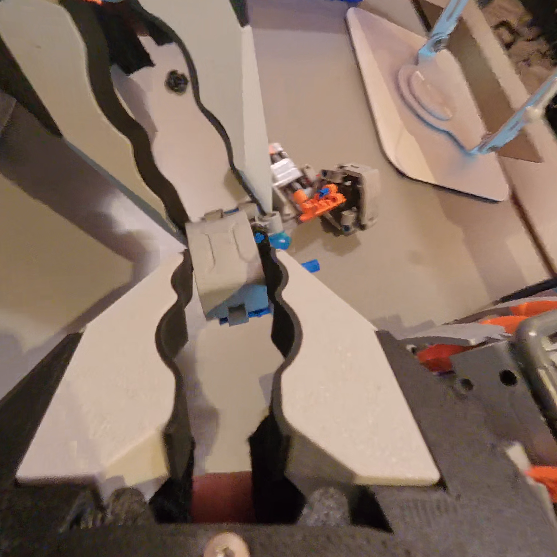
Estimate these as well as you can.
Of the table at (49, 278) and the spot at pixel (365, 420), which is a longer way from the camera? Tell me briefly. The table at (49, 278), it's more distant.
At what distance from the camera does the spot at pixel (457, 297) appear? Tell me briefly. Its depth is about 32.8 cm.
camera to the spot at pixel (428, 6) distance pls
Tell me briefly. Depth: 55.7 cm.
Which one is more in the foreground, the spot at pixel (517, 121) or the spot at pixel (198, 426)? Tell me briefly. The nearer one is the spot at pixel (198, 426).
